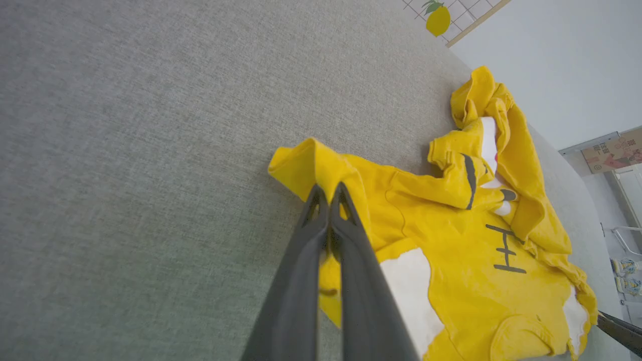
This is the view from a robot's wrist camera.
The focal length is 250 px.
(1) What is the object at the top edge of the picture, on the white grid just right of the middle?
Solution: A yellow fruit-shaped decoration with green leaves.
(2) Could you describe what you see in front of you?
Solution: A yellow garment with white patches and dark markings lies crumpled on a plain grey surface, with my dark gripper fingers at its near edge. A pale wall or surface runs along the upper right, with a fruit-shaped decoration on a grid at the top and some other items at the far right.
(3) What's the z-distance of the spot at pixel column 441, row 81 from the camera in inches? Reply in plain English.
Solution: Approximately 10.6 in.
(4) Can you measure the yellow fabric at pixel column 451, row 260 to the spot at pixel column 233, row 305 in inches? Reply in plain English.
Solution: ~6.1 in
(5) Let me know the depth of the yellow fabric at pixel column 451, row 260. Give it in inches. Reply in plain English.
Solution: That's 7.1 in.
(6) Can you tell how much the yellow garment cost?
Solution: No, the photo doesn't show its price.
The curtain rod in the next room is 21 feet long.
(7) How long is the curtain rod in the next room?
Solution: 21 feet.
